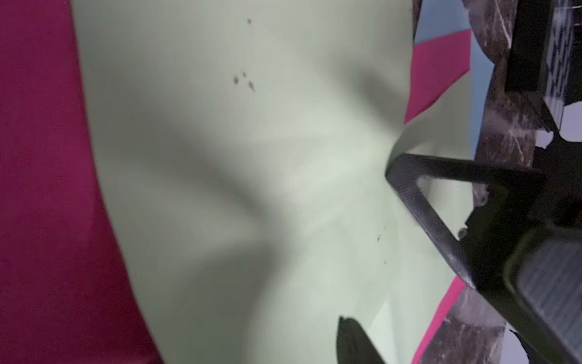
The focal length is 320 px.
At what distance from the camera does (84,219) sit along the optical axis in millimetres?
67

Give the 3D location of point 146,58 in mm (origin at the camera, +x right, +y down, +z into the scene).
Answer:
(-32, -26, 67)

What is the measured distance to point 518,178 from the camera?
160mm

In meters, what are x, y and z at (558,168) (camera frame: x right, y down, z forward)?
(0.488, -0.028, 0.628)

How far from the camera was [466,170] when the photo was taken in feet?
0.518

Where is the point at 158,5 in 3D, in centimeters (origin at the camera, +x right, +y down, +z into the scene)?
(-2.9, -3.6, 6.7)

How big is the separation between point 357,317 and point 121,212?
0.122m

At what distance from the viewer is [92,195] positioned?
67 millimetres

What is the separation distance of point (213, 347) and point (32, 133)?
6.7cm

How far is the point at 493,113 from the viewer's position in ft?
1.061

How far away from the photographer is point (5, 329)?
6.1 centimetres

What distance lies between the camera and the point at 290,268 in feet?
0.376

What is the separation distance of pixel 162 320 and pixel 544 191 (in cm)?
18.4

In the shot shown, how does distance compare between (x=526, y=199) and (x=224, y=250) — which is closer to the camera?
(x=224, y=250)

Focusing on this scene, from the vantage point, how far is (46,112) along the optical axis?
5.8 centimetres

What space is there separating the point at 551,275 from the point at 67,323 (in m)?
0.102

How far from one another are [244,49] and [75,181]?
4.9 cm

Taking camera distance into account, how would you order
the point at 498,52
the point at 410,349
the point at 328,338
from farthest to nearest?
the point at 498,52 → the point at 410,349 → the point at 328,338

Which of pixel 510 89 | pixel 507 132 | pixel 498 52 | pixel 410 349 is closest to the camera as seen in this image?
pixel 410 349

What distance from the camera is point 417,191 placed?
0.523 feet

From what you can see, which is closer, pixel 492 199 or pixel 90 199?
pixel 90 199

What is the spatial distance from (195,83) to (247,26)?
2.1 cm

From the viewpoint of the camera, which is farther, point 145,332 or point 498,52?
point 498,52
